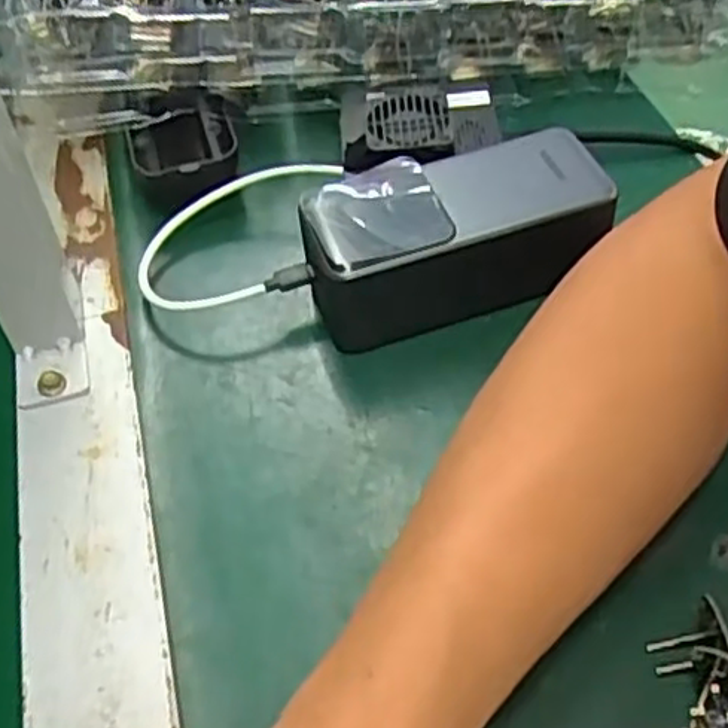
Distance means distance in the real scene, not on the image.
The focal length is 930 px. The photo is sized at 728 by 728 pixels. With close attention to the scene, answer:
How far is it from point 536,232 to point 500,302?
4.2cm

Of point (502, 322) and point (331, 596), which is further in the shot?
point (502, 322)

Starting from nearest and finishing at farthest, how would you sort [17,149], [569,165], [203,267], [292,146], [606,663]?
[606,663] < [17,149] < [569,165] < [203,267] < [292,146]

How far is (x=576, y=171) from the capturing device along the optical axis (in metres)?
0.394

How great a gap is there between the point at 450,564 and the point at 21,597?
171 mm

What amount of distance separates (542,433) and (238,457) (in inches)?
5.31

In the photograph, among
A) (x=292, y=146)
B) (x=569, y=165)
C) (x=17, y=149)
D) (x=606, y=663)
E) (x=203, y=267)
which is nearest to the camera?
(x=606, y=663)

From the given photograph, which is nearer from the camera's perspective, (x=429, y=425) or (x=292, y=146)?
(x=429, y=425)

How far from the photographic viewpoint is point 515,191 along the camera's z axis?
1.280ft

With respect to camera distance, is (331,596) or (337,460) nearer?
(331,596)

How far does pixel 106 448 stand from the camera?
1.248 feet

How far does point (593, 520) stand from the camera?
303 millimetres

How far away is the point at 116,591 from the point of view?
34.3 centimetres

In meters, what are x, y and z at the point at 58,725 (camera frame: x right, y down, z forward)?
(-0.100, 0.118, 0.315)

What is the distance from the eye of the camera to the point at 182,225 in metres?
0.445

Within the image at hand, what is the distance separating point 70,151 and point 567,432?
323 millimetres

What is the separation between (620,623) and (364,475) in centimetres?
10.8

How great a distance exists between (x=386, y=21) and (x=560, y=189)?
153 millimetres

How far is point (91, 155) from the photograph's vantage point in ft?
1.619

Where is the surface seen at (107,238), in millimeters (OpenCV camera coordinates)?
(-126, -62, 457)

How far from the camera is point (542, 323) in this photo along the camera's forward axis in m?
0.324

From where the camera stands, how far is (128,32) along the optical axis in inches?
18.03

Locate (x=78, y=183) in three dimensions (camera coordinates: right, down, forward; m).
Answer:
(-0.149, -0.094, 0.483)
